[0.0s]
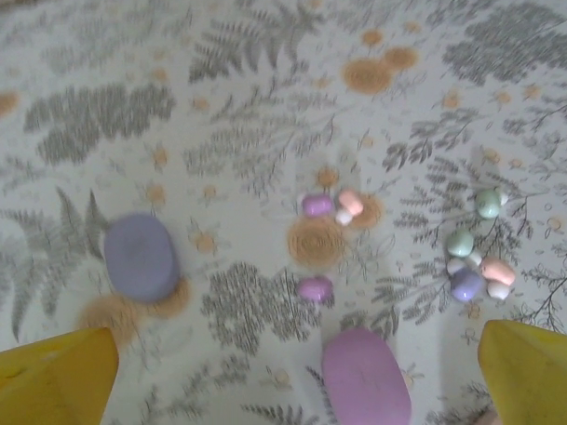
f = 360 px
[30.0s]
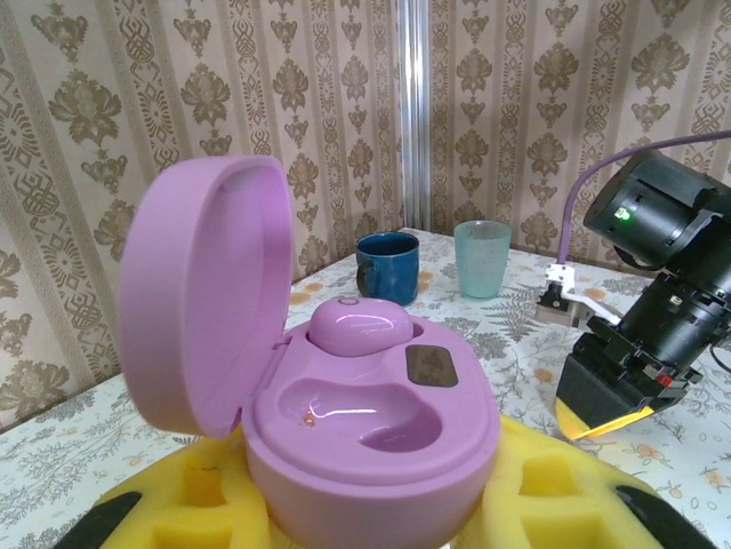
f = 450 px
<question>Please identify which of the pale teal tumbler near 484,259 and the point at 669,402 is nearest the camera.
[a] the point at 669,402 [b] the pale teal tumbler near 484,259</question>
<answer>[a] the point at 669,402</answer>
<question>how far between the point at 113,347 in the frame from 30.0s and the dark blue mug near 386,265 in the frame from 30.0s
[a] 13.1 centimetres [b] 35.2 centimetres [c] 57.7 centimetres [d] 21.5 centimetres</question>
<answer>[b] 35.2 centimetres</answer>
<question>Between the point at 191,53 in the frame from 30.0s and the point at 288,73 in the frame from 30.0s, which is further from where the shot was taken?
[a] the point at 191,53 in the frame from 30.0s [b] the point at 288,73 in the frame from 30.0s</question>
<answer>[b] the point at 288,73 in the frame from 30.0s</answer>
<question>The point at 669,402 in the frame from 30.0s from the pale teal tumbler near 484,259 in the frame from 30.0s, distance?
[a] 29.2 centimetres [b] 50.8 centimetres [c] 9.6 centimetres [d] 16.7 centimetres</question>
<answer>[a] 29.2 centimetres</answer>
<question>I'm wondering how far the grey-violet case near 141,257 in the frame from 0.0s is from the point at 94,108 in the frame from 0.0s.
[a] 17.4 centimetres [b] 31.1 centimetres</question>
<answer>[a] 17.4 centimetres</answer>
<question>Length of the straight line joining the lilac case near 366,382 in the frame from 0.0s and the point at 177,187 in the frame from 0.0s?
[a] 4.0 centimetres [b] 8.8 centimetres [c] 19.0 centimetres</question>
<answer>[c] 19.0 centimetres</answer>
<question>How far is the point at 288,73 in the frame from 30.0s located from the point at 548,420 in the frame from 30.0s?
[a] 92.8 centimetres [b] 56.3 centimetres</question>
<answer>[b] 56.3 centimetres</answer>
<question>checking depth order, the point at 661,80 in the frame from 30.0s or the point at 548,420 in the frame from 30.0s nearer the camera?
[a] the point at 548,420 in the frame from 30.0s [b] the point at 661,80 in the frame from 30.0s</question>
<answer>[a] the point at 548,420 in the frame from 30.0s</answer>
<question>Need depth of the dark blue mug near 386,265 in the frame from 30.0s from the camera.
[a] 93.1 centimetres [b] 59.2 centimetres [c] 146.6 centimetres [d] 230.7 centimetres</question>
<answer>[b] 59.2 centimetres</answer>
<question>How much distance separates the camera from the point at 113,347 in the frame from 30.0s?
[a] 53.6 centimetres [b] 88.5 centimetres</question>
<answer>[a] 53.6 centimetres</answer>
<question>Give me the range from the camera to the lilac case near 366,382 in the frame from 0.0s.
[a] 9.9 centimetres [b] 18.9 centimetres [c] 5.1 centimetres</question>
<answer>[b] 18.9 centimetres</answer>
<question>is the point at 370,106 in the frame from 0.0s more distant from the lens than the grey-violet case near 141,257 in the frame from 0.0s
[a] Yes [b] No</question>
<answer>[a] Yes</answer>
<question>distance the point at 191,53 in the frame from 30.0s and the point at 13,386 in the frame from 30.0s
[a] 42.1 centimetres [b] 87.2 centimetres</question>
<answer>[a] 42.1 centimetres</answer>
